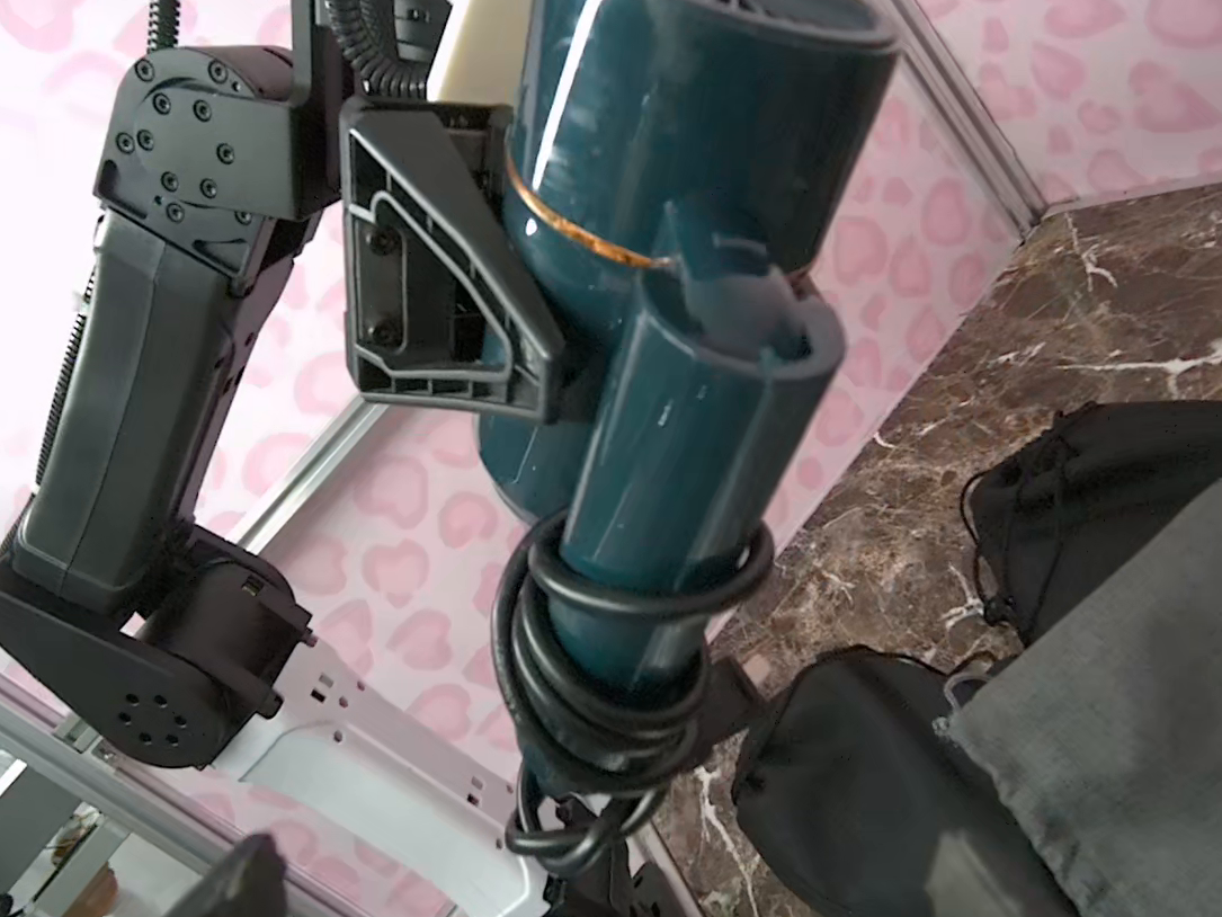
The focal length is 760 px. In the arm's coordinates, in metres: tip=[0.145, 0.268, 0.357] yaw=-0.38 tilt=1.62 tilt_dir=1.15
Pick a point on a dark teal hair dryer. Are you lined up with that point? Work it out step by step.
Dark teal hair dryer: at (639, 337)
Spot straight below the gripper: below the picture
Offset right in the picture ≈ 0.040 m
Offset up in the picture ≈ 0.040 m
Picture right, in the arm's axes = (cos(yaw), sin(yaw)) = (cos(-0.38), sin(-0.38)) = (0.929, -0.371)
Picture up, in the arm's axes = (-sin(yaw), cos(yaw)) = (0.371, 0.929)
Move = offset right * picture right + offset up * picture up = 0.040 * (0.929, -0.371) + 0.040 * (0.371, 0.929) = (0.052, 0.022) m
New position = tip + move = (0.145, 0.268) + (0.052, 0.022) = (0.197, 0.290) m
Length of the move = sqrt(0.052^2 + 0.022^2) = 0.056 m
Lined up (within 0.02 m)? 0.056 >= 0.02, so no
